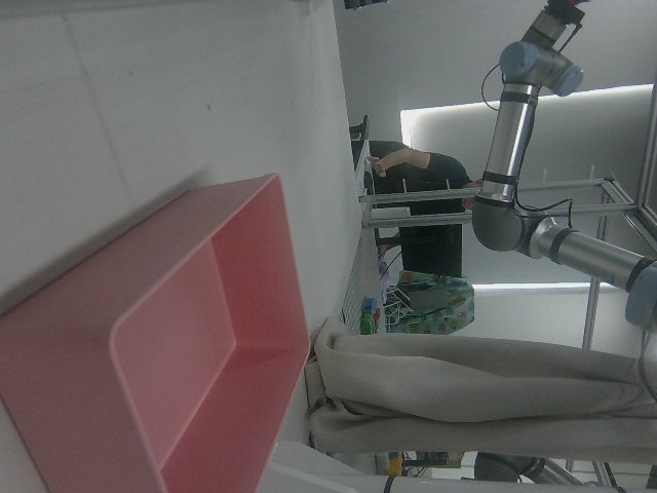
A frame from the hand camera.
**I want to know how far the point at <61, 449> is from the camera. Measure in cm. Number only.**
29.7

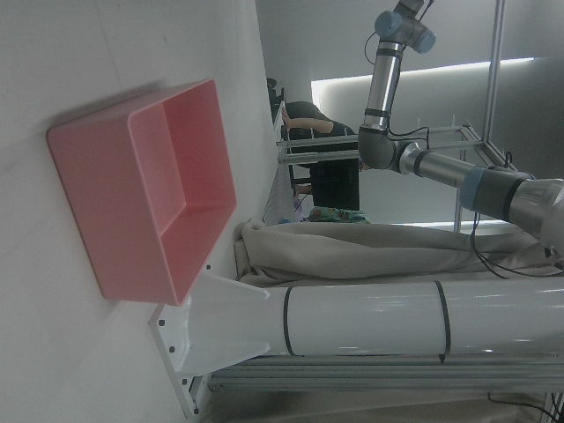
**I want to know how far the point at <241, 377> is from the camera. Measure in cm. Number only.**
85.3

